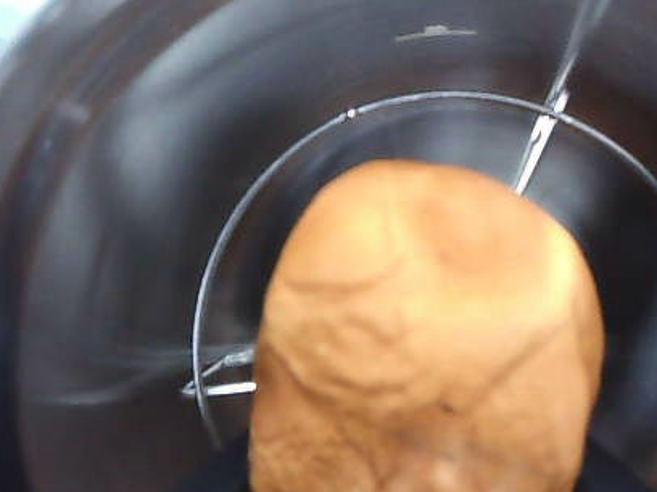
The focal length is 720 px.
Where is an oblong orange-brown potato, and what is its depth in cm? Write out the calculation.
Location: (421, 412)
Endpoints: (253, 404), (591, 409)
Span in the image = √((591 - 253)² + (409 - 404)²) = 338 px
Real span ≈ 4.1 cm
Distance = focal length · real span / span in the image = 720 · 4.1 / 338 = 8.7 cm
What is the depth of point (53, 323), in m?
0.11
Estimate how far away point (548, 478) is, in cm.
8.3
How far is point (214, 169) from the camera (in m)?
0.14
